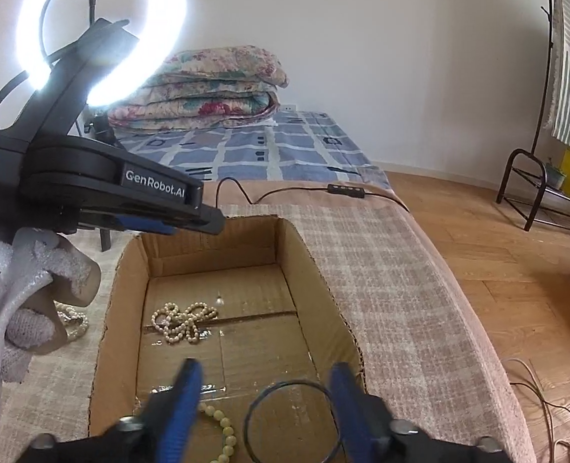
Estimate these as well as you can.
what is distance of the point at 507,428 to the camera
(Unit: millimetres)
Roughly 174 millimetres from the viewpoint.

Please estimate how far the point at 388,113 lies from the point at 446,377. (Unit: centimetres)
roughly 160.9 centimetres

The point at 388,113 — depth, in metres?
The camera is 1.563 metres from the point at 388,113.

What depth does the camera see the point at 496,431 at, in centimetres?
Depth: 17.4 centimetres.

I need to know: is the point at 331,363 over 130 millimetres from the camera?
Yes

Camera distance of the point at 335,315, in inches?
8.8 inches, roughly.

